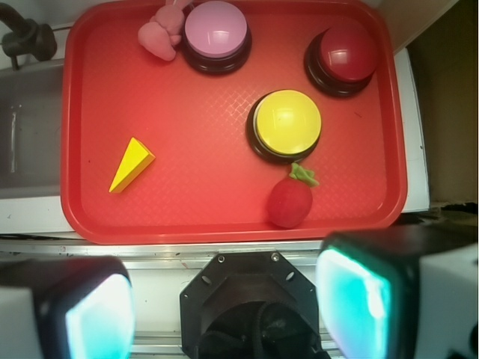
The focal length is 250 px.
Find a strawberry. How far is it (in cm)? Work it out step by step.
Position in the image: (291, 200)
Edge pixels: (278, 225), (305, 170)
Apparent size = √((305 − 278)² + (225 − 170)²) = 61 px
Actual size ≈ 6.7 cm
Distance = focal length × actual size / apparent size = 250 × 6.7 / 61 = 27.5 cm
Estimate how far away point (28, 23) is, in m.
0.269
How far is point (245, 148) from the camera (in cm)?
29.3
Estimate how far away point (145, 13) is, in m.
0.299
